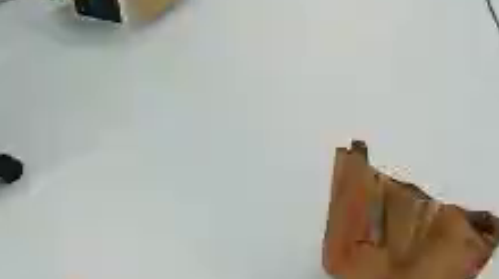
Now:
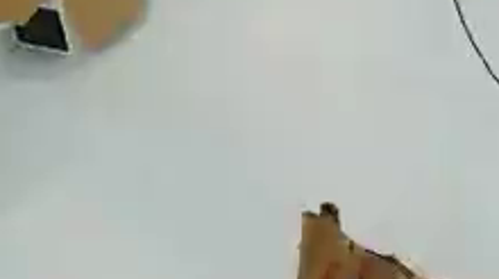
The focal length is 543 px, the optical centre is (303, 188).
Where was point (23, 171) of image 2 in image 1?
[83, 124]
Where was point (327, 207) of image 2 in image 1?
[357, 144]
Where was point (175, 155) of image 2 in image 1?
[218, 116]
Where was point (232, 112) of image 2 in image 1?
[270, 81]
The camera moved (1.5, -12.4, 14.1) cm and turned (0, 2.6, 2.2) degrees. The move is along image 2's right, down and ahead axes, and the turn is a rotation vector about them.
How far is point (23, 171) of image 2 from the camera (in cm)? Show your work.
In image 1: (83, 124)
Lens distortion: small
With the camera's turn undone = (83, 124) rotated by (0, -2.6, -2.2) degrees = (51, 132)
Parallax in y = 132 - 171 = -39 px
Pixels from centre = 132 - 188 = -56 px
Depth = (focal length * move down - pixels from centre * move ahead) / parallax = (543 * (-12.4) - (-56) * 14.1) / (-39) = (-6733.2 - (-789.6)) / (-39) = -5943.6 / (-39) = 152.4 cm
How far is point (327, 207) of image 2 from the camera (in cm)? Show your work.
In image 1: (357, 144)
Lens distortion: small
With the camera's turn undone = (357, 144) rotated by (0, -2.6, -2.2) degrees = (330, 143)
Parallax in y = 143 - 207 = -64 px
Pixels from centre = 143 - 188 = -45 px
Depth = (focal length * move down - pixels from centre * move ahead) / parallax = (543 * (-12.4) - (-45) * 14.1) / (-64) = (-6733.2 - (-634.5)) / (-64) = -6098.7 / (-64) = 95.3 cm
